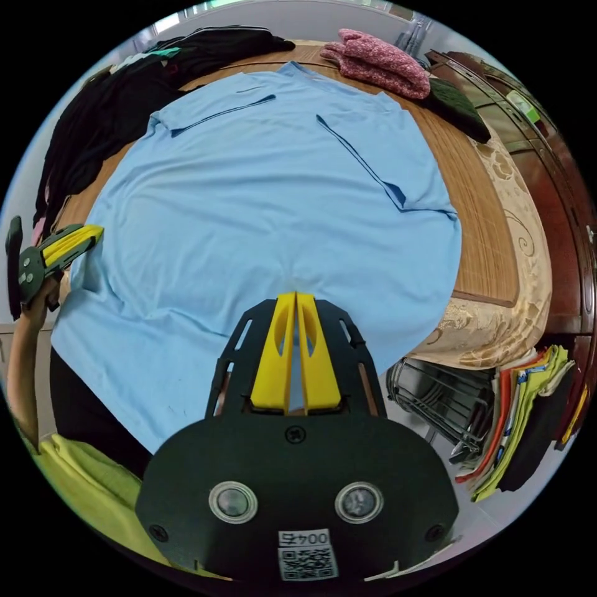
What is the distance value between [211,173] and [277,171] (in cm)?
9.6

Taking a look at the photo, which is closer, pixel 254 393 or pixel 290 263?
pixel 254 393

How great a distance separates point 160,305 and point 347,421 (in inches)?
9.08

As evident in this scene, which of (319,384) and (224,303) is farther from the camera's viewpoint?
(224,303)

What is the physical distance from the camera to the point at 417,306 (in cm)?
18.7

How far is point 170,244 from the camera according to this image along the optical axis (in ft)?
0.576

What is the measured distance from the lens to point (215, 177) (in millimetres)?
184

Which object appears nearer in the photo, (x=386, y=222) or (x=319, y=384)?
(x=319, y=384)

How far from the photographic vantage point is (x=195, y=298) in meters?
0.177

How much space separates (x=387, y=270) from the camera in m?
0.186

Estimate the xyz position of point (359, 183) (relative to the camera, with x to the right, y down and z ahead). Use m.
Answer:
(0.081, -0.160, 0.193)

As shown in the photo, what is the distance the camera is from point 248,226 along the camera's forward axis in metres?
0.182

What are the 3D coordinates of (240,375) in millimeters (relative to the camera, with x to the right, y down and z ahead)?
(-25, 31, 68)

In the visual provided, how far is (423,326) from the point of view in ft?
0.620

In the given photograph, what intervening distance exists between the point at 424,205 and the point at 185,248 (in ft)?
1.083

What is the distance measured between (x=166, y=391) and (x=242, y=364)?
0.696 ft

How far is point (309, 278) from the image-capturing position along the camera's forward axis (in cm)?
18.2

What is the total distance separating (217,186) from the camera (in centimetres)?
18.3

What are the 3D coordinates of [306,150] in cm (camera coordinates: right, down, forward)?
(1.1, -21.8, 19.2)

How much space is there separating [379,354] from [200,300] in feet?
0.747

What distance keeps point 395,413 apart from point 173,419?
106.8cm
